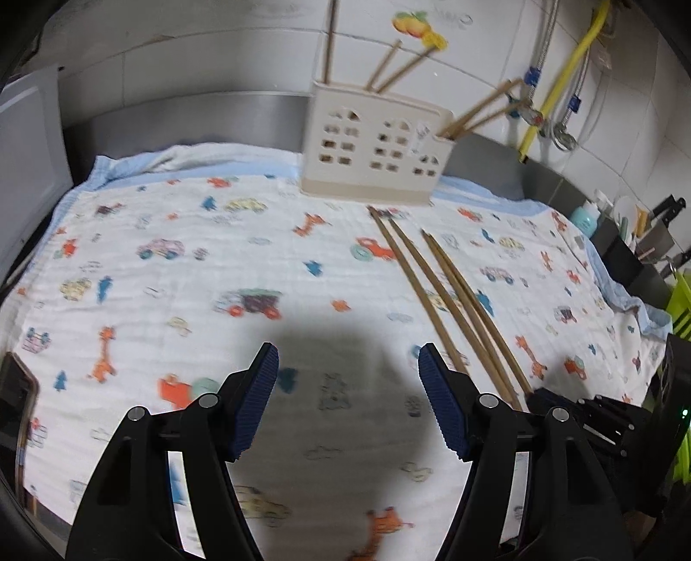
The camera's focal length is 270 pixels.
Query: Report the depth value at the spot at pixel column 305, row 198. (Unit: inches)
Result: 12 in
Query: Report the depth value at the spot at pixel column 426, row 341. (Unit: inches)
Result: 8 in
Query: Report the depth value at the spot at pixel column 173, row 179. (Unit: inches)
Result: 12 in
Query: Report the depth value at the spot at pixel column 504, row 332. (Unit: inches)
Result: 9 in
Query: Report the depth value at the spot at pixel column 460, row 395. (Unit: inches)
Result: 3 in
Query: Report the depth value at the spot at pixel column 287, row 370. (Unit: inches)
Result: 7 in
